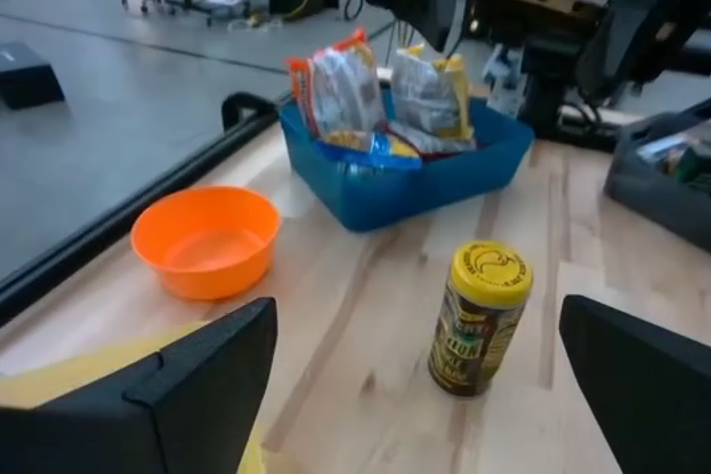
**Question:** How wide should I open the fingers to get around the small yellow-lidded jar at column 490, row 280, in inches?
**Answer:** Roughly 1.8 inches.

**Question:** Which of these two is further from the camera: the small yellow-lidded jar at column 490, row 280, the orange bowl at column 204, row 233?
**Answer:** I'd go with the orange bowl.

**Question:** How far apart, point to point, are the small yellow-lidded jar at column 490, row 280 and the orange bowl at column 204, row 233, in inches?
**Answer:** 11.3 inches

